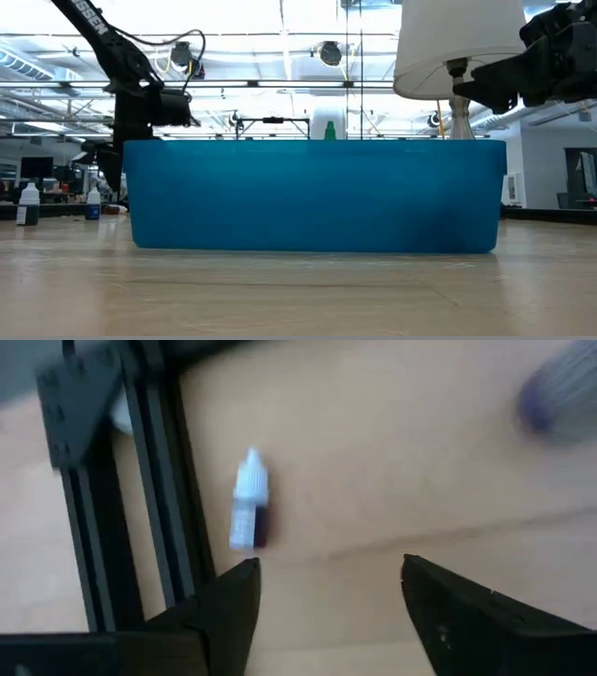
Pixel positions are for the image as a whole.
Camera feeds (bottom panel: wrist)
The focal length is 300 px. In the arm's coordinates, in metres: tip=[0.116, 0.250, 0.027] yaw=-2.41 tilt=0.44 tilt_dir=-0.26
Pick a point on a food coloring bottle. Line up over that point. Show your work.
Food coloring bottle: at (249, 508)
Spot straight below the gripper: (341, 551)
Gap right in the image ≈ -0.044 m
Gap up in the image ≈ 0.022 m
Image right, in the arm's axes = (cos(yaw), sin(yaw)) = (cos(-2.41), sin(-2.41)) = (-0.744, -0.668)
Image up, in the arm's axes = (-sin(yaw), cos(yaw)) = (0.668, -0.744)
Move = gap right · image right + gap up · image up = -0.044 · (-0.744, -0.668) + 0.022 · (0.668, -0.744) = (0.047, 0.013) m
Target = tip + move = (0.116, 0.250) + (0.047, 0.013) = (0.163, 0.263) m
Distance to move = √(0.047² + 0.013²) = 0.049 m
Lined up before moving (within 0.02 m)? 0.049 ≥ 0.02, so no
